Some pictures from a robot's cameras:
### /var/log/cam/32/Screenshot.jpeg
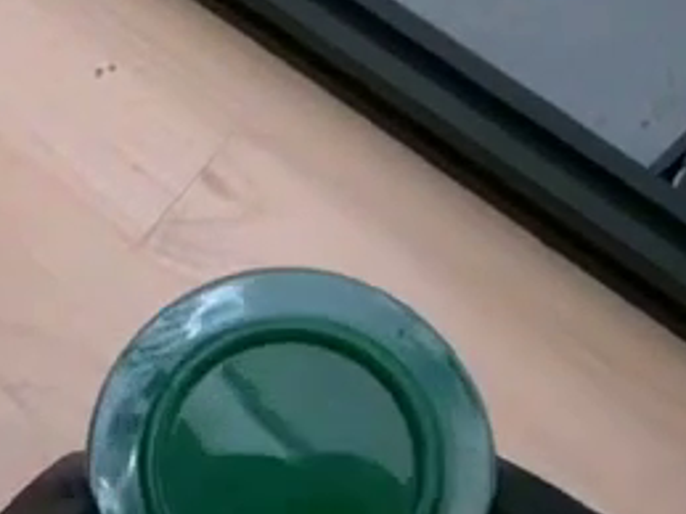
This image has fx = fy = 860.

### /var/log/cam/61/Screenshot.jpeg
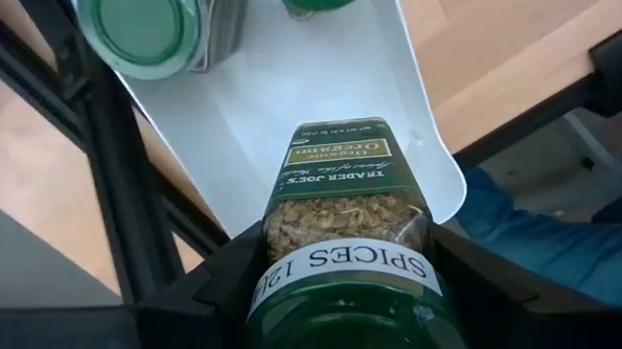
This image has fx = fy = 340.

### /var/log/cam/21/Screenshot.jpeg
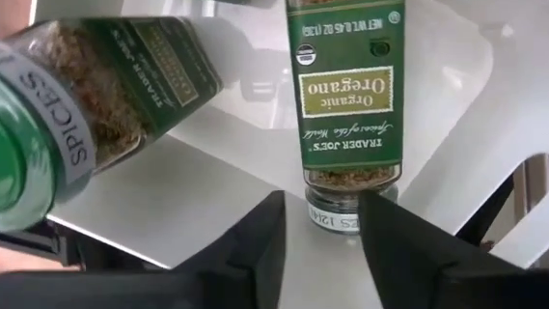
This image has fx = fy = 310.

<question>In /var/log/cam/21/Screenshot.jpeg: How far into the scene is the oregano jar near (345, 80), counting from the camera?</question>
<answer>0.114 m</answer>
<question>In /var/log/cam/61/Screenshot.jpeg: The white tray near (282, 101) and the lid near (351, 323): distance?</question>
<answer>0.210 m</answer>
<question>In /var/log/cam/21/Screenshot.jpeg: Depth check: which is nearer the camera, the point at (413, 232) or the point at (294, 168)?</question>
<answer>The point at (413, 232)</answer>
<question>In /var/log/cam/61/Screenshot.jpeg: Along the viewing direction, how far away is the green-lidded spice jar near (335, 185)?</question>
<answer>0.092 m</answer>
